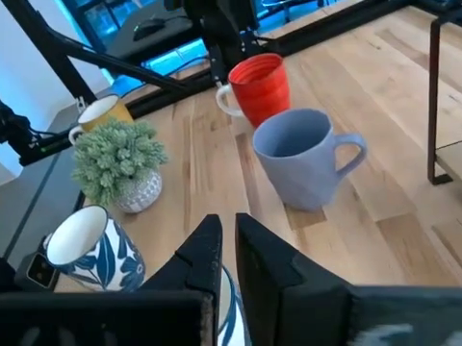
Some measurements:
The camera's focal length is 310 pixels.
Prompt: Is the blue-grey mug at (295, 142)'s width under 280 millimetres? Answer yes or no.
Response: yes

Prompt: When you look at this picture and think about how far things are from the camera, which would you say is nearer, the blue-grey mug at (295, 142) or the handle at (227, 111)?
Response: the blue-grey mug

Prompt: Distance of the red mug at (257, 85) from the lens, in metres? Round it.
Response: 0.45 metres

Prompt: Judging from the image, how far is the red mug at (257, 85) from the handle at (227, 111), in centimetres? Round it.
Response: 14 centimetres

